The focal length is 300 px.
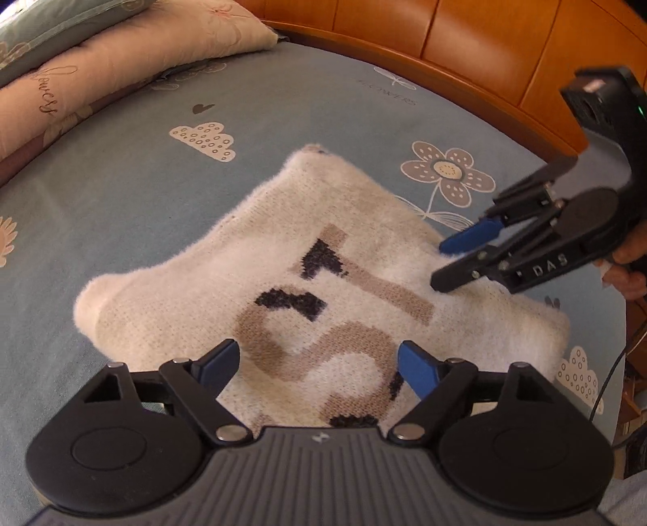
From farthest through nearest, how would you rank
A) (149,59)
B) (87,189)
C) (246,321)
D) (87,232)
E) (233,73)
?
(233,73), (149,59), (87,189), (87,232), (246,321)

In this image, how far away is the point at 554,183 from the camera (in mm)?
157

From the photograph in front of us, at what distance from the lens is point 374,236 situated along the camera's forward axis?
0.218 meters

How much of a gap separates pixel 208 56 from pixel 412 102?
0.459m

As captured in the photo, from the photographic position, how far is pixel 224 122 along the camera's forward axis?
39.9cm

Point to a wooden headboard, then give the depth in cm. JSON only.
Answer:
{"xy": [464, 44], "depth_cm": 47.3}

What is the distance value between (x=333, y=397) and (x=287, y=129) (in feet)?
1.240

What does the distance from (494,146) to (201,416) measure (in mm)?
638

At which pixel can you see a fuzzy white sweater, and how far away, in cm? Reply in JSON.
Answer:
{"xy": [251, 259], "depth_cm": 20.3}

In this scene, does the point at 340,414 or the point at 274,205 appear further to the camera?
the point at 274,205

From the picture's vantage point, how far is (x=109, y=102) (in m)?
0.425

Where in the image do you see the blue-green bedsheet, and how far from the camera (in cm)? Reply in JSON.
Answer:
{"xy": [121, 194], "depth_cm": 30.0}

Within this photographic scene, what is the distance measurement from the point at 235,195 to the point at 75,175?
27.1 cm

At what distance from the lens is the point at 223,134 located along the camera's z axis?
38.0 centimetres

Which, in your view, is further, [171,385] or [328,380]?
[328,380]

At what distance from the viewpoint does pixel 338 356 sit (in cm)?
16.4

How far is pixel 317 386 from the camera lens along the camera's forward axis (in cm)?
15.3

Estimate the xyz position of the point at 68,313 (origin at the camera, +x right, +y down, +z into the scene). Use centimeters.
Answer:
(-24.5, 4.0, 21.3)

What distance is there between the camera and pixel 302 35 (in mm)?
657

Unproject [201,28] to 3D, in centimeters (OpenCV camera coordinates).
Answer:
(-25.8, -52.5, 44.9)
